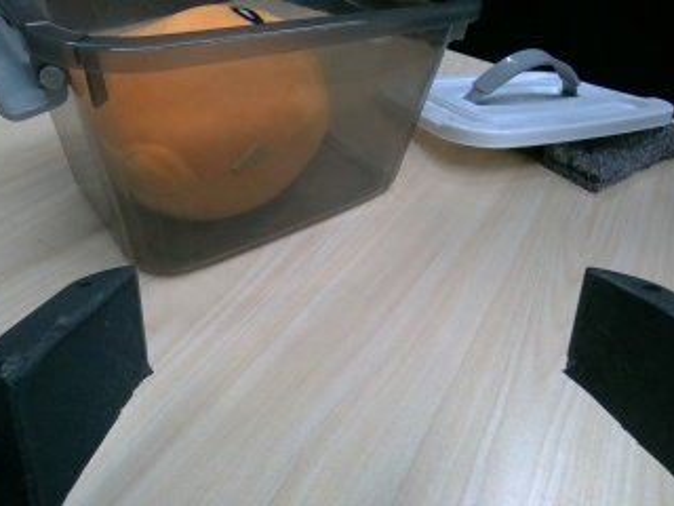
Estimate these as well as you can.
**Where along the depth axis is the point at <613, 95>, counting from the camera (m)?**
0.444

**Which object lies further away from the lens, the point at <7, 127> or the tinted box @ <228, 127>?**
point at <7, 127>

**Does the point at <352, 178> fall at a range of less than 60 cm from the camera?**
Yep

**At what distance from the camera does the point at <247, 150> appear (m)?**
0.219

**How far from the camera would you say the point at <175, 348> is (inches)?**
8.4

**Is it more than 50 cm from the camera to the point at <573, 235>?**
Nope

